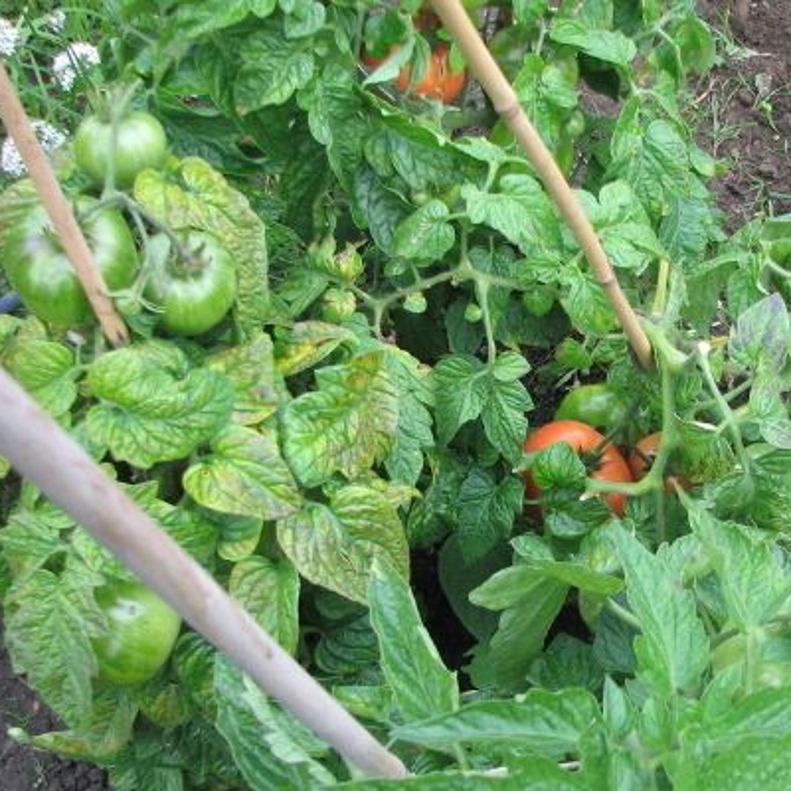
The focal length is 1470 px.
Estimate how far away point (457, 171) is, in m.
1.037
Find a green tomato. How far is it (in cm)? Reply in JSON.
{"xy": [58, 271], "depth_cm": 82.7}
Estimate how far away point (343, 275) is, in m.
1.054
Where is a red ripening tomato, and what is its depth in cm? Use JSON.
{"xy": [580, 445], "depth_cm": 110.4}
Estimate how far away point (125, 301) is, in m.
0.839
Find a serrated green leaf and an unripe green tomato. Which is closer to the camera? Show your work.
Serrated green leaf: at (513, 722), depth ≈ 71.5 cm
Unripe green tomato: at (133, 635), depth ≈ 83.6 cm
Comparison: 71.5 < 83.6
Closer: serrated green leaf
